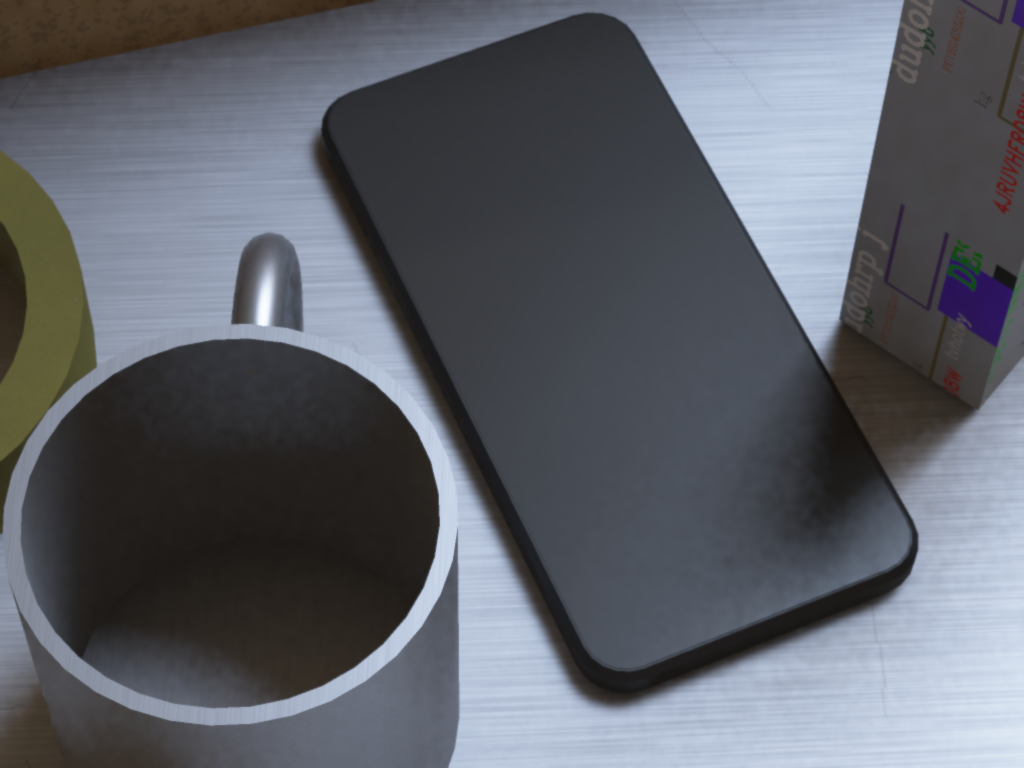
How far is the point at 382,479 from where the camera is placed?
0.53 metres

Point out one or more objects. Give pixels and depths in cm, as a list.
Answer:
- mug [240, 551]: 57.0 cm

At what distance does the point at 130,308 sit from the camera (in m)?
0.60

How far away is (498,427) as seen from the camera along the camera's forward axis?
0.58 meters

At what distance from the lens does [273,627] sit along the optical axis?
56.2cm

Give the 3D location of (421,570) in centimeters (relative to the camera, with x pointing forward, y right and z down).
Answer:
(54.4, -1.7, 3.5)

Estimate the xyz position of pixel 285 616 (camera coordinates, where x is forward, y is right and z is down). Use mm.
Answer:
(563, -44, 45)

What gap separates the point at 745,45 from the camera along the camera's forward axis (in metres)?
0.64

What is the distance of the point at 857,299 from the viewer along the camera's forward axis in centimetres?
59.3

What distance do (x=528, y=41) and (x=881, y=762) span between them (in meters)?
0.18

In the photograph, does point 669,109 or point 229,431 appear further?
point 669,109

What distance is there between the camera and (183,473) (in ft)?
1.79

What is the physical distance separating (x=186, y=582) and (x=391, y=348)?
68mm

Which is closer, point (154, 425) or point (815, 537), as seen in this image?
point (154, 425)

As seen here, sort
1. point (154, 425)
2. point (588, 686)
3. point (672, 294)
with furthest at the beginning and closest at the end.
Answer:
point (672, 294), point (588, 686), point (154, 425)

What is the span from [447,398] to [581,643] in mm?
62

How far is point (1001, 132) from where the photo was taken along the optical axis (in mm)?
521

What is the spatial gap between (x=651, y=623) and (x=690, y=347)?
0.206 feet
